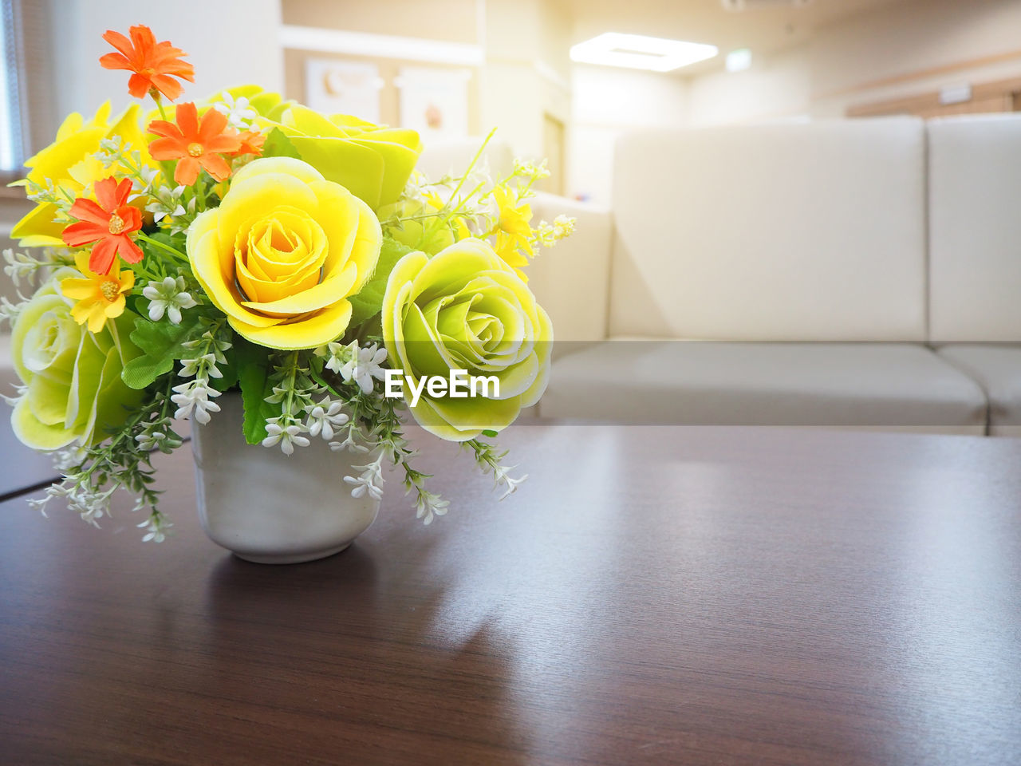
Let's figure out how wide the white ceramic pot near (273, 492) is.
10.3 cm
How far should the jaws open to grab the yellow rose near (284, 254)?
9.8 cm
Exceeds 5 cm in width: the green rose near (466, 337)?
Yes
Kindly provide the distance between the white ceramic pot near (273, 492) and the yellow rose near (284, 254).
13.6 cm
How far does the green rose near (466, 337) lie from the point of view of this shot?
55.6 cm
